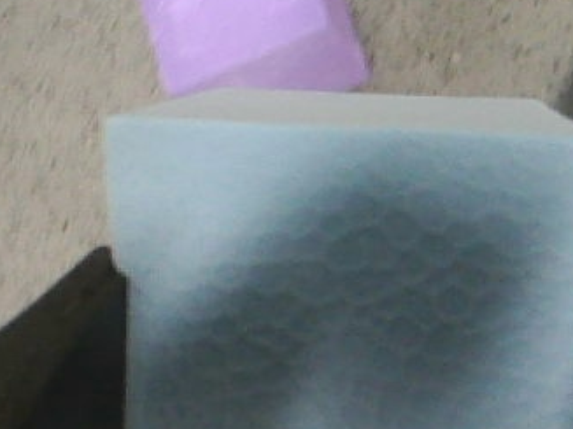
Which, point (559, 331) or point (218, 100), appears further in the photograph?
point (218, 100)

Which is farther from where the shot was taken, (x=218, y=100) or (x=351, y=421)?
(x=218, y=100)

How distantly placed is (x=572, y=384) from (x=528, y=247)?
0.02m

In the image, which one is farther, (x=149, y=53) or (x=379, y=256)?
(x=149, y=53)

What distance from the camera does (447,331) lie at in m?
0.10

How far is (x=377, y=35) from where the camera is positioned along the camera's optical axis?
32.4 cm

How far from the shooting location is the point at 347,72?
308mm

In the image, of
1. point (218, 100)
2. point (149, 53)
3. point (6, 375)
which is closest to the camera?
point (6, 375)

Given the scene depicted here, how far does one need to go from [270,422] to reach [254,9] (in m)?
0.19

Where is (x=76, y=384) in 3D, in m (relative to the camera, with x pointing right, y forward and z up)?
(-0.021, 0.093, -0.017)

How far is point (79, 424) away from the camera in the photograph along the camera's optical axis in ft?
0.31

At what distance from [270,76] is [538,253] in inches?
8.00

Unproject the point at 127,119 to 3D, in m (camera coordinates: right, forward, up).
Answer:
(-0.018, 0.100, 0.011)

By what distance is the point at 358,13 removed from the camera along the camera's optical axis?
0.33 m

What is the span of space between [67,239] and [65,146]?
3.8 centimetres

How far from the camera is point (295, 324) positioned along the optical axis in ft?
0.34

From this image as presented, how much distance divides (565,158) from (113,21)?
0.30m

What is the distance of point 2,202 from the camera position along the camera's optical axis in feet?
1.19

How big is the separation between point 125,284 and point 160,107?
0.02 meters

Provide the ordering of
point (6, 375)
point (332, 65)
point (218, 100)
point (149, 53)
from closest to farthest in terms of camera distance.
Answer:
1. point (6, 375)
2. point (218, 100)
3. point (332, 65)
4. point (149, 53)

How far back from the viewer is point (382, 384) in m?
0.10

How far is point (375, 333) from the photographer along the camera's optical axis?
101mm

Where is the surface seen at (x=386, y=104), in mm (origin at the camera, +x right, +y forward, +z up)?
(15, 126, 16)
